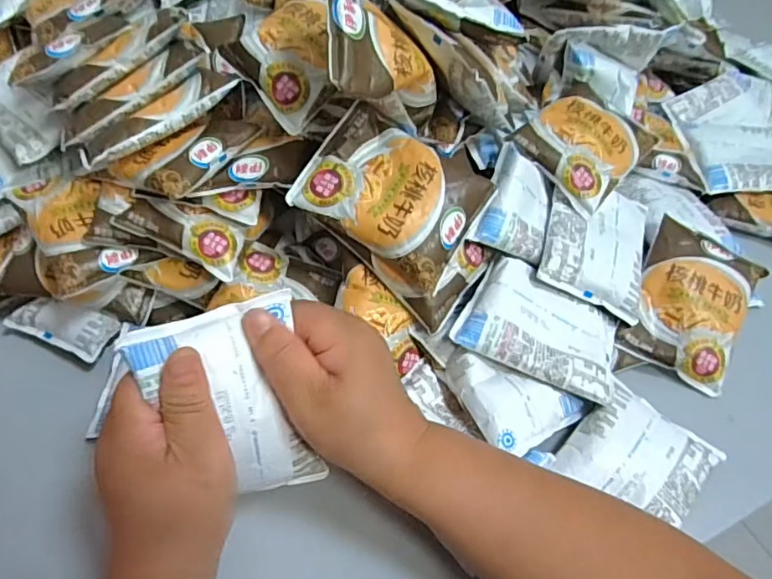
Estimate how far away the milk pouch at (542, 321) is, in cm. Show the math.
Edges: (453, 324), (612, 394)
True span: about 13.5 cm
Span in the image = sqrt((612 - 453)^2 + (394 - 324)^2) = 174 px
Focal length: about 550 px
Depth = focal length * true span / span in the image = 550 * 13.5 / 174 = 42.7 cm
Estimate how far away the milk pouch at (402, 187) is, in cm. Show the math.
Edges: (311, 158), (457, 271)
True span: about 13.9 cm
Span in the image = sqrt((457 - 311)^2 + (271 - 158)^2) = 185 px
Depth = focal length * true span / span in the image = 550 * 13.9 / 185 = 41.3 cm
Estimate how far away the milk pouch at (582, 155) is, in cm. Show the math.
Edges: (542, 107), (622, 180)
True span: about 9.5 cm
Span in the image = sqrt((622 - 542)^2 + (180 - 107)^2) = 108 px
Depth = focal length * true span / span in the image = 550 * 9.5 / 108 = 48.4 cm
